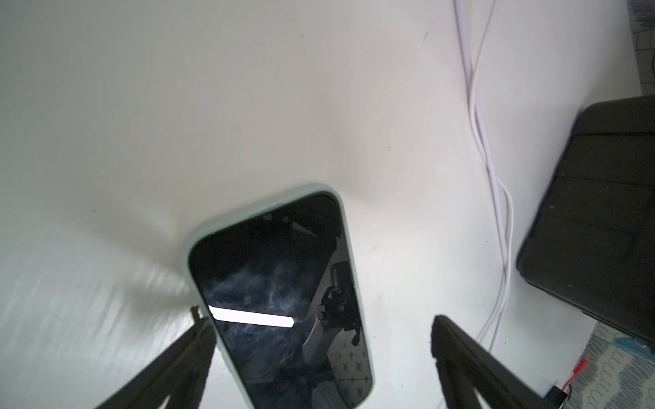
From the camera, how far is the pale green case at (x=265, y=207) (cm)? Answer: ~10.0 cm.
Need depth of the point at (x=351, y=114) from the camera. Report lengths in cm. Answer: ~10.9 cm.
What is the depth value of the point at (x=322, y=111) (cm)? Answer: ~10.2 cm.
